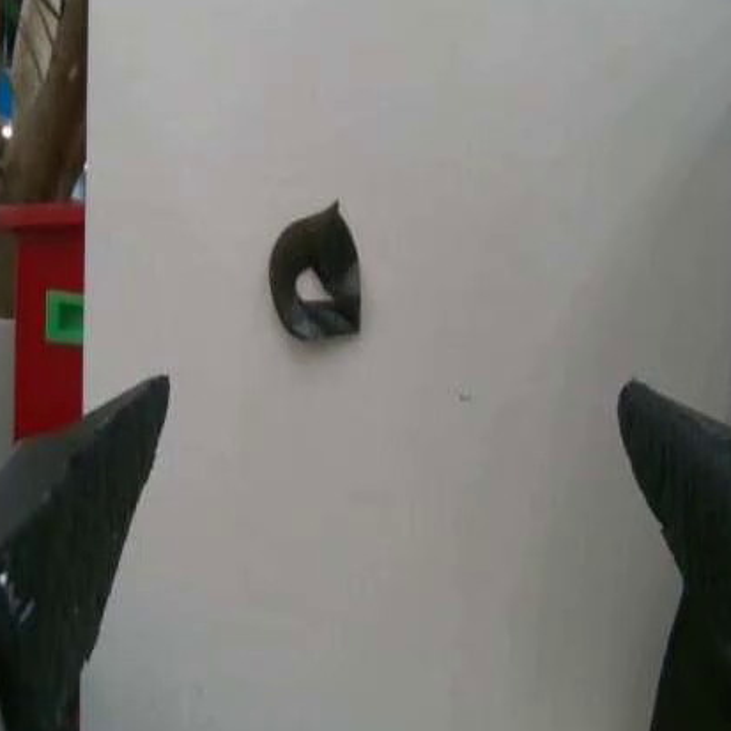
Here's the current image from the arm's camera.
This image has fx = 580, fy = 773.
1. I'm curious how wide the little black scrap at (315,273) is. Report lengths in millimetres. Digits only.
61
